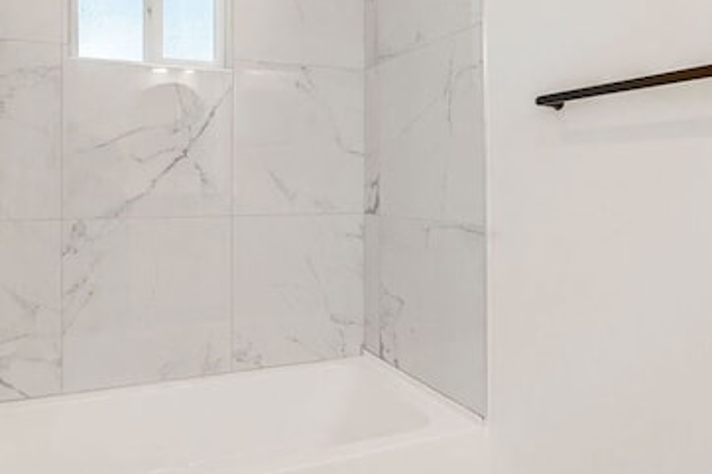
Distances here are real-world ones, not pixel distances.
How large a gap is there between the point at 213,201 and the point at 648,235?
1354 millimetres

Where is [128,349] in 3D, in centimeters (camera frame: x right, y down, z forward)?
(-79, 38, 191)

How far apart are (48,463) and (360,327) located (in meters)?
1.19

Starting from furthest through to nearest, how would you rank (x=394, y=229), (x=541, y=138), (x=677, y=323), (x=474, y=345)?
(x=394, y=229)
(x=474, y=345)
(x=541, y=138)
(x=677, y=323)

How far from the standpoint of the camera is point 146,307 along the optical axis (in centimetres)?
192

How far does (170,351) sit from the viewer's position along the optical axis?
1.98 meters

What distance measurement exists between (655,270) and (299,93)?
135 centimetres

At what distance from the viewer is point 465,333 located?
5.89 ft

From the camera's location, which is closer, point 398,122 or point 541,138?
point 541,138

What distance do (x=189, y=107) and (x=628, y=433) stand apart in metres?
1.56

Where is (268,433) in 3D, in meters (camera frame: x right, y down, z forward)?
(-0.33, 0.70, 2.09)

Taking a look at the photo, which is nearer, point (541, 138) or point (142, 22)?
point (541, 138)

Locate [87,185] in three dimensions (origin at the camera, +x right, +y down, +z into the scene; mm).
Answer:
(-899, -172, 1779)

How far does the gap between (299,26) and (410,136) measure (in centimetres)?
61

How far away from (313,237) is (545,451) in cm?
106

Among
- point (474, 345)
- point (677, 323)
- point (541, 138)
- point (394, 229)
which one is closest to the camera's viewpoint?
point (677, 323)

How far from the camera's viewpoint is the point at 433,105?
185 cm

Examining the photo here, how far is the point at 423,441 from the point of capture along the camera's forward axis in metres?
1.63

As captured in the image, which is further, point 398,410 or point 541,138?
point 398,410

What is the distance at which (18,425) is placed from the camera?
5.57 feet

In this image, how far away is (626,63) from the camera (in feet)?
4.10

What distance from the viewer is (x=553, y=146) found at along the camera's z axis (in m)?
1.44

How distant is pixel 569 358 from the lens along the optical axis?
56.9 inches
